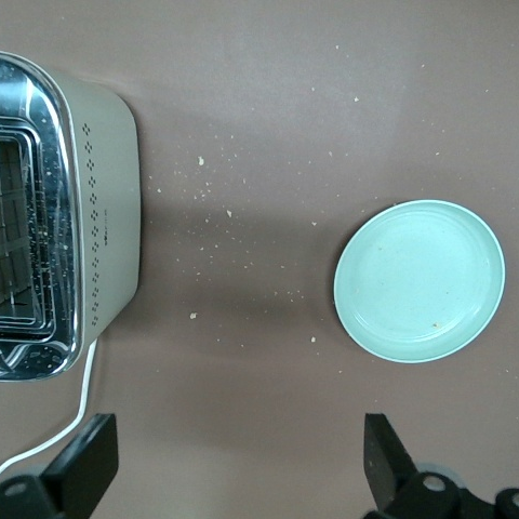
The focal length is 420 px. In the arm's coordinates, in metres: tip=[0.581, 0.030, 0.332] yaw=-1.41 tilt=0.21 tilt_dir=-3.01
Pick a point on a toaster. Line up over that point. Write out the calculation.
Toaster: pixel (38, 141)
Going straight down, the gripper lands at: (261, 232)
Gap right in the image ≈ -0.149 m
Gap up in the image ≈ 0.107 m
Image right, in the arm's axes = (cos(yaw), sin(yaw)) = (cos(-1.41), sin(-1.41)) = (0.160, -0.987)
Image up, in the arm's axes = (-sin(yaw), cos(yaw)) = (0.987, 0.160)
Move = gap right · image right + gap up · image up = -0.149 · (0.160, -0.987) + 0.107 · (0.987, 0.160) = (0.082, 0.164) m
Goal = tip + move = (0.581, 0.030) + (0.082, 0.164) = (0.663, 0.194) m
Length of the move = √(0.082² + 0.164²) = 0.183 m
Lined up before the move (within 0.02 m)? 0.183 ≥ 0.02, so no
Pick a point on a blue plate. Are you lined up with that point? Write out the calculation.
Blue plate: pixel (420, 278)
Going straight down, the gripper lands at: (261, 232)
Gap right in the image ≈ 0.190 m
Gap up in the image ≈ -0.059 m
Image right, in the arm's axes = (cos(yaw), sin(yaw)) = (cos(-1.41), sin(-1.41)) = (0.160, -0.987)
Image up, in the arm's axes = (-sin(yaw), cos(yaw)) = (0.987, 0.160)
Move = gap right · image right + gap up · image up = 0.190 · (0.160, -0.987) + (-0.059) · (0.987, 0.160) = (-0.028, -0.197) m
Goal = tip + move = (0.581, 0.030) + (-0.028, -0.197) = (0.553, -0.167) m
Length of the move = √((-0.028)² + (-0.197)²) = 0.199 m
Lined up (within 0.02 m)? 0.199 ≥ 0.02, so no
